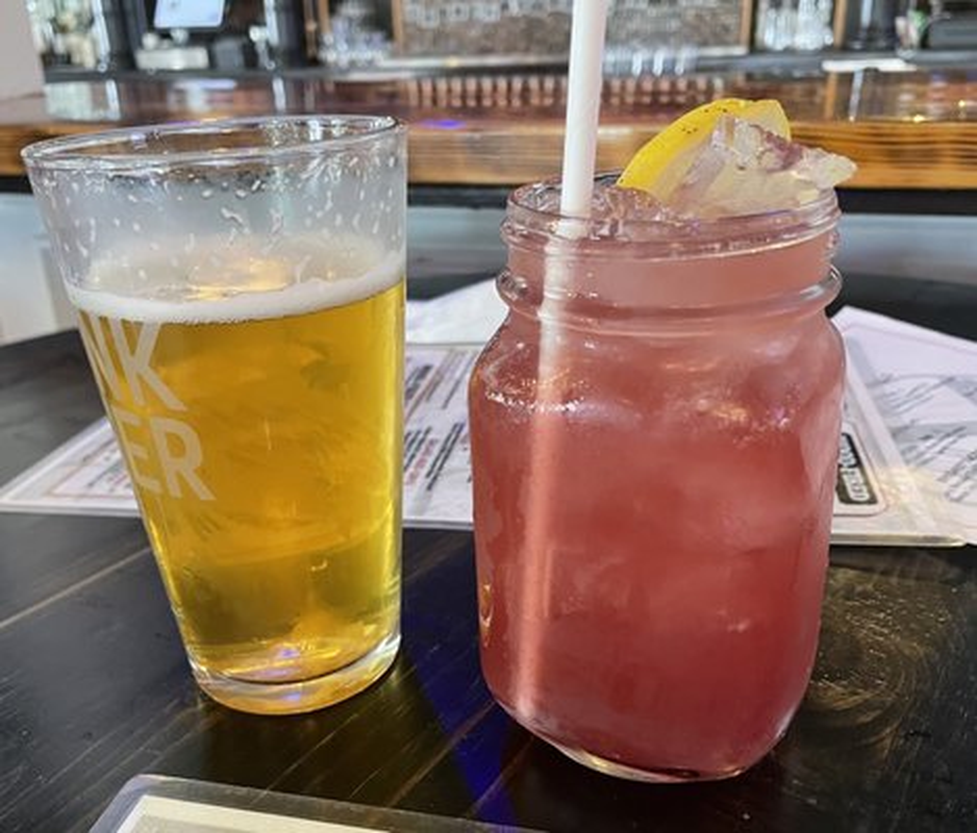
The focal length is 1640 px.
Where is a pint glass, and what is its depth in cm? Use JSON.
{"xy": [251, 380], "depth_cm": 39.4}
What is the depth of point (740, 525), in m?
0.37
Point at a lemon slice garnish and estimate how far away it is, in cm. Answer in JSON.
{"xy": [690, 138], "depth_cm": 37.5}
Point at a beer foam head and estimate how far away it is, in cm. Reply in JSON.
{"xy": [234, 282], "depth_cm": 39.7}
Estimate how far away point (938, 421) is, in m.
0.59
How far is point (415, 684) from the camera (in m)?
0.43
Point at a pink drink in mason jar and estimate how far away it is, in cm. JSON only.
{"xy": [655, 480], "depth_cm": 36.6}
